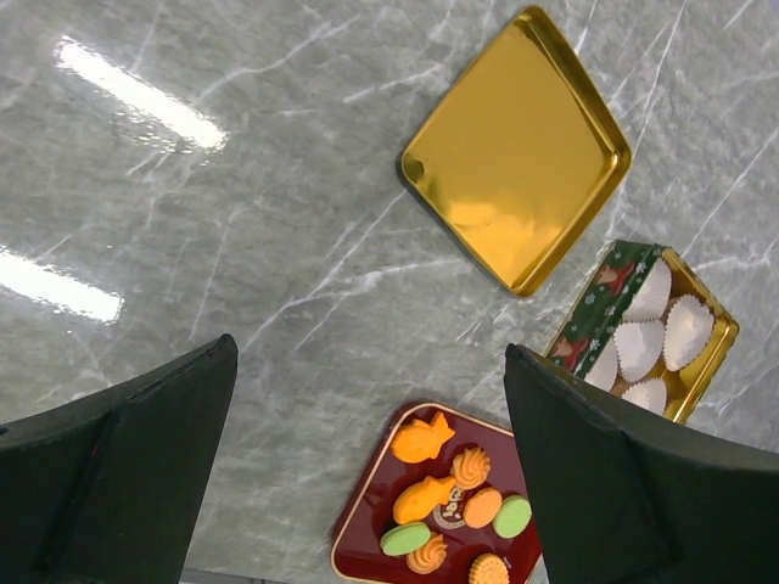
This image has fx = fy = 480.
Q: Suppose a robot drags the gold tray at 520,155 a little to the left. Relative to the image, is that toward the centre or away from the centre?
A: toward the centre
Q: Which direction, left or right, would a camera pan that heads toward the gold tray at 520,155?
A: right
